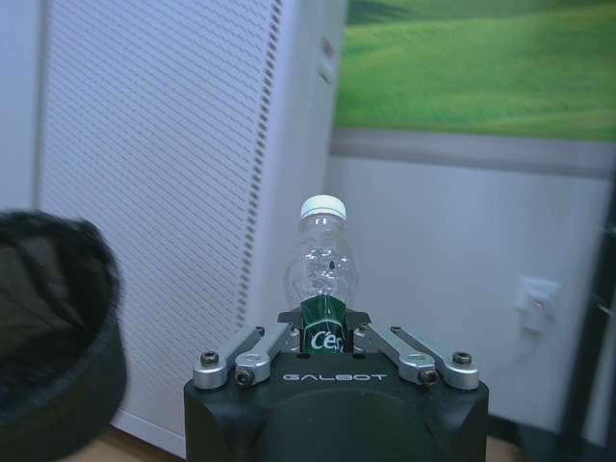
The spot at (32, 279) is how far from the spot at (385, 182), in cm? approx 85.0 cm
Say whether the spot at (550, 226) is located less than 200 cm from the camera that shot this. yes
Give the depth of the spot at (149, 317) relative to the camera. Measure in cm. Looks like 70.9 cm.
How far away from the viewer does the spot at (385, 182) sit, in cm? 105.5 cm or so.
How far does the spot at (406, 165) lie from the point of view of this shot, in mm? That's 1030 mm.
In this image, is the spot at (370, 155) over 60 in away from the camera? no
